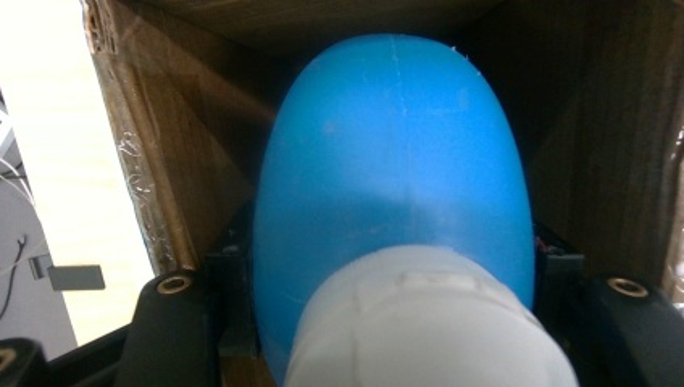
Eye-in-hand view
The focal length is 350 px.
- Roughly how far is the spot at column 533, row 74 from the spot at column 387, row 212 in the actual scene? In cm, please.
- approx 6.9 centimeters
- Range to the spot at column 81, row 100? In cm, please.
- I'd estimate 24.7 centimeters.
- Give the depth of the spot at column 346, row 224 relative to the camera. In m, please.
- I'd estimate 0.066 meters.
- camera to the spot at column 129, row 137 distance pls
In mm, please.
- Close to 61 millimeters.
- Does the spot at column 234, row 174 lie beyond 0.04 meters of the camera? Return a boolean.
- True
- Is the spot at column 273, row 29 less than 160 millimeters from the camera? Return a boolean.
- True
